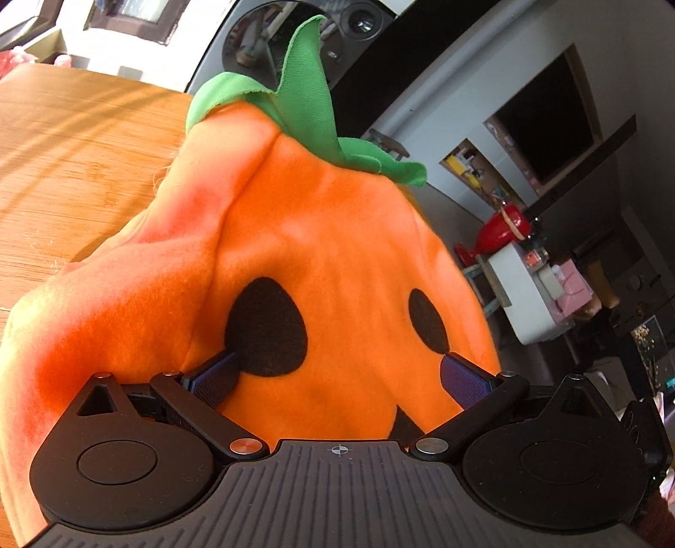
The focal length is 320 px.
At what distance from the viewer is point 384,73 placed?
127.2 cm

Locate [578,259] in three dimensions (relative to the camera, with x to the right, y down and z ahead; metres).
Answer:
(5.527, -0.461, 5.688)

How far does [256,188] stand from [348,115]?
1486 mm

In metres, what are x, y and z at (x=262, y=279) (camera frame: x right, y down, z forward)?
(-0.039, 0.000, 0.164)

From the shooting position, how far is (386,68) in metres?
1.246

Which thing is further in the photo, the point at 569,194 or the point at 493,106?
the point at 569,194

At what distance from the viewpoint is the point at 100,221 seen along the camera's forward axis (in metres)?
0.144

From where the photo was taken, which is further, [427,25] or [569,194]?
[569,194]

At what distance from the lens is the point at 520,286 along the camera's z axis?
1601 millimetres

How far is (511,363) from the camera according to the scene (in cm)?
178.1

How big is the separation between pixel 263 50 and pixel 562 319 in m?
2.332

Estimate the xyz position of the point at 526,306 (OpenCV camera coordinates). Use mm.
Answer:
(1080, 153, 1571)

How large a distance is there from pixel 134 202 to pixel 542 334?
1930mm

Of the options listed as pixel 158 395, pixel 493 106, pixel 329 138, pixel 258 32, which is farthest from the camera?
pixel 493 106

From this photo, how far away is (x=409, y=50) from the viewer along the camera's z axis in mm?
1176

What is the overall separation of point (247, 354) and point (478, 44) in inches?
84.76

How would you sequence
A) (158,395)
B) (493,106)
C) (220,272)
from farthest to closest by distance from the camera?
(493,106), (220,272), (158,395)

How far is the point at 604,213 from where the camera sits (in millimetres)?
4316

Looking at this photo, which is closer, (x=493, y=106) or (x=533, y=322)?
(x=533, y=322)

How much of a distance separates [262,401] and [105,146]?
0.677ft

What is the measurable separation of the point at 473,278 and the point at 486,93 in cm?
144.9

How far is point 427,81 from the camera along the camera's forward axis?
164.8 centimetres

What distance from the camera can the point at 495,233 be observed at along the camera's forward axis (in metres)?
1.804
